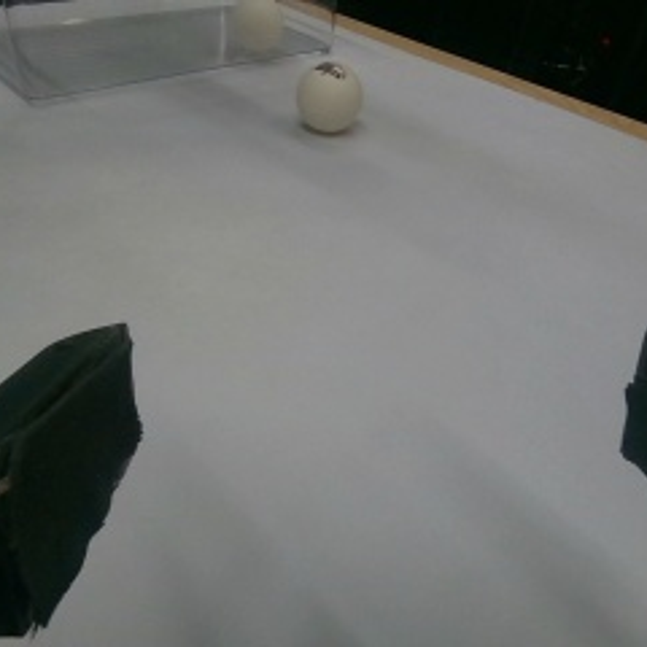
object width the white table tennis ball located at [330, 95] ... 0.04 meters
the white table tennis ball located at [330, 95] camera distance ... 0.33 meters
